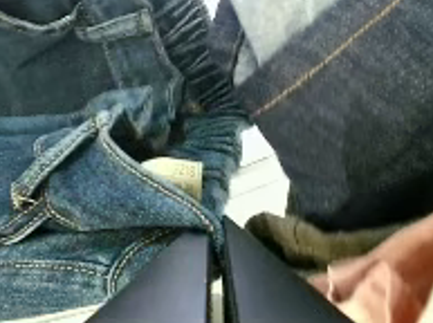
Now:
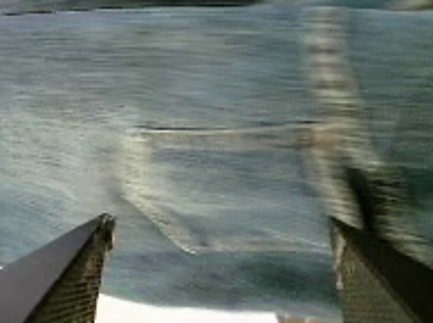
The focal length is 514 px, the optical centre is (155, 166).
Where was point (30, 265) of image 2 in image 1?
on the gripper
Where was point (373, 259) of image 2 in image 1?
on the gripper
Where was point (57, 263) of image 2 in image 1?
on the gripper
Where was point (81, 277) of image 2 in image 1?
on the gripper
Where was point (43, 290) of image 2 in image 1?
on the gripper
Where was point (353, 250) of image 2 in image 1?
on the gripper
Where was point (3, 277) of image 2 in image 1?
on the gripper
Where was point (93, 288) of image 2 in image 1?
on the gripper
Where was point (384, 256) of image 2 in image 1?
on the gripper
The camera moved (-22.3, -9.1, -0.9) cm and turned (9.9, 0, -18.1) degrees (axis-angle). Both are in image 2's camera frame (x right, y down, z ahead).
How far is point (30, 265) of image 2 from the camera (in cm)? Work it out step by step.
Match in image 1: it moves with the camera, so can't triangulate
Estimated depth ≈ 12.8 cm
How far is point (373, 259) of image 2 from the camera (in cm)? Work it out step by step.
Match in image 1: it moves with the camera, so can't triangulate
Estimated depth ≈ 12.6 cm
